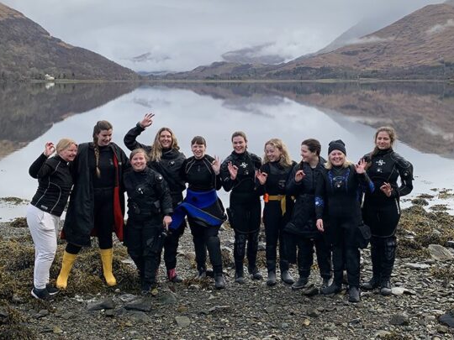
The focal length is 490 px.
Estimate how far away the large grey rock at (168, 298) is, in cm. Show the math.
Opposite edges: (158, 298), (177, 298)
Actual size: about 33.9 cm
Size in pixels = 177 - 158 = 19 px
Distance = focal length * actual size / size in pixels = 490 * 33.9 / 19 = 874.3 cm
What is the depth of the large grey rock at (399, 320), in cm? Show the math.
Opposite edges: (389, 319), (409, 319)
Actual size: about 31.3 cm
Size in pixels = 409 - 389 = 20 px
Distance = focal length * actual size / size in pixels = 490 * 31.3 / 20 = 766.9 cm
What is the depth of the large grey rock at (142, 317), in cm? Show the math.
Opposite edges: (130, 315), (150, 318)
Actual size: about 32.8 cm
Size in pixels = sqrt((150 - 130)^2 + (318 - 315)^2) = 20 px
Distance = focal length * actual size / size in pixels = 490 * 32.8 / 20 = 803.6 cm
